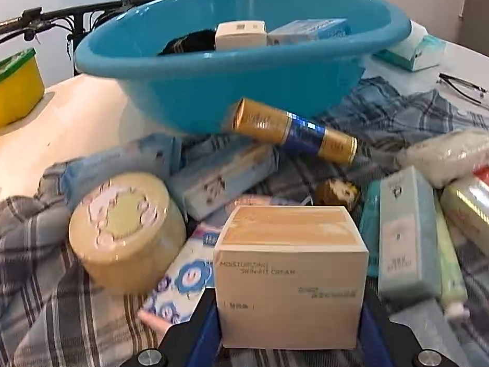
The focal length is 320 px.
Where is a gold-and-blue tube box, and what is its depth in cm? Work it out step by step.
Location: (295, 130)
Edges: (287, 148), (298, 116)
Size in pixels = √((298 − 287)² + (148 − 116)²) = 34 px
Actual size ≈ 2.1 cm
Depth = focal length × actual size ÷ size in pixels = 320 × 2.1 ÷ 34 = 19.8 cm
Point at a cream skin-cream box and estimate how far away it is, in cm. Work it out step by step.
Location: (290, 272)
Edges: (215, 278), (366, 278)
Size in pixels = 366 − 215 = 151 px
Actual size ≈ 5.0 cm
Depth = focal length × actual size ÷ size in pixels = 320 × 5.0 ÷ 151 = 10.6 cm
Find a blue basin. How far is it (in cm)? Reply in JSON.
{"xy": [237, 53], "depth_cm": 17.1}
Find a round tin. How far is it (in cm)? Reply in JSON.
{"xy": [125, 226], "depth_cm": 16.0}
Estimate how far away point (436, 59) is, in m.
0.39
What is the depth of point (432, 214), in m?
0.18
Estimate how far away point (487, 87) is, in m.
0.37
